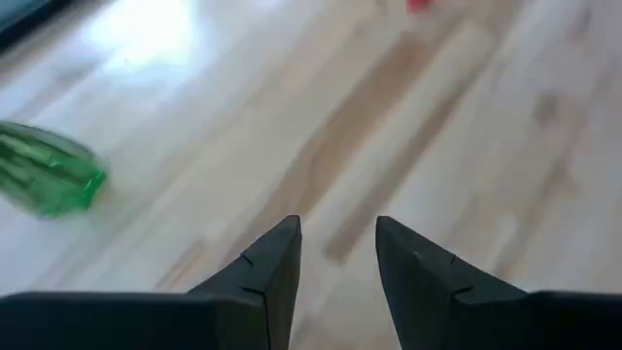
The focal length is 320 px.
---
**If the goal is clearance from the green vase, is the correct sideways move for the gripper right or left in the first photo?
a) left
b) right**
b)

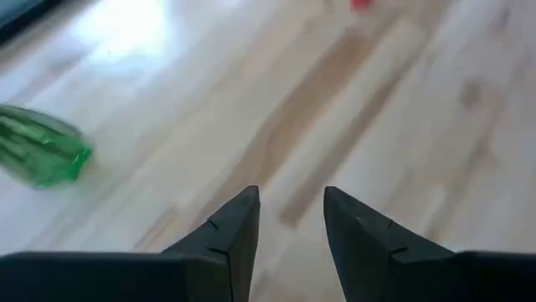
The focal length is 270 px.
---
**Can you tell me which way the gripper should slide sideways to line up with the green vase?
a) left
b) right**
a)

